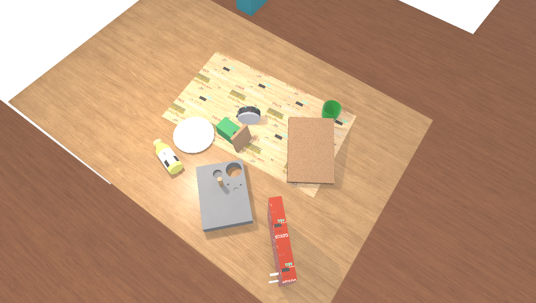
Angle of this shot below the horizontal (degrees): 65 deg
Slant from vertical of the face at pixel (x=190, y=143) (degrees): 90 deg
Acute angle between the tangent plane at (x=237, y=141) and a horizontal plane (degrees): 76 deg
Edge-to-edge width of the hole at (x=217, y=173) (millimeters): 31 millimetres
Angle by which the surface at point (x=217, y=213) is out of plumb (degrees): 90 deg
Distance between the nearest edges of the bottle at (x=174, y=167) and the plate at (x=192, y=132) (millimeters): 23 millimetres
